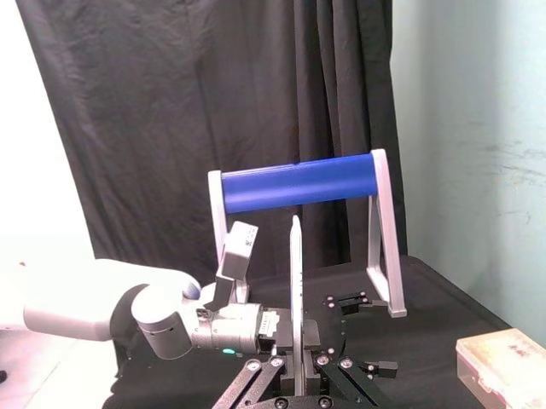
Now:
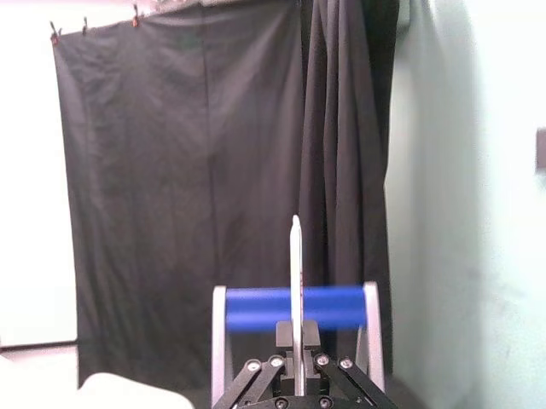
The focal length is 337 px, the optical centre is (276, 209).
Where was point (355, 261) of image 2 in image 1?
[362, 146]
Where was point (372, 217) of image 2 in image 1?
[377, 96]
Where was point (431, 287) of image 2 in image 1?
[445, 173]
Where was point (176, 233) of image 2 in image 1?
[174, 152]
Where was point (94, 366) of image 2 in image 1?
hidden
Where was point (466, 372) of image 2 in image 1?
[483, 251]
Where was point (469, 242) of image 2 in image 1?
[487, 112]
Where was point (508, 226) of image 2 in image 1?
[533, 79]
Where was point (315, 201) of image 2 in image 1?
[314, 92]
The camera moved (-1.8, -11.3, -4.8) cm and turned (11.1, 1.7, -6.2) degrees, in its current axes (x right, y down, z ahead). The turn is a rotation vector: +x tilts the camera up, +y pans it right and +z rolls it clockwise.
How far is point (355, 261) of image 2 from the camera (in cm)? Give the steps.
In image 1: (362, 146)
Lens distortion: small
Corrected for the turn = (362, 146) rotated by (-11.1, -1.7, 6.2) degrees = (353, 221)
Disparity in y = 221 - 261 = -40 px
Pixels from centre = 221 - 209 = 12 px
Depth = (focal length * move down - pixels from centre * move ahead) / disparity = (337 * (-11.3) - 12 * (-4.8)) / (-40) = (-3808.1 - (-57.6)) / (-40) = -3750.5 / (-40) = 93.8 cm
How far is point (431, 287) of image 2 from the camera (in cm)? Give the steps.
In image 1: (445, 173)
Lens distortion: small
Corrected for the turn = (445, 173) rotated by (-11.1, -1.7, 6.2) degrees = (433, 256)
Disparity in y = 256 - 287 = -31 px
Pixels from centre = 256 - 209 = 47 px
Depth = (focal length * move down - pixels from centre * move ahead) / disparity = (337 * (-11.3) - 47 * (-4.8)) / (-31) = (-3808.1 - (-225.6)) / (-31) = -3582.5 / (-31) = 115.6 cm
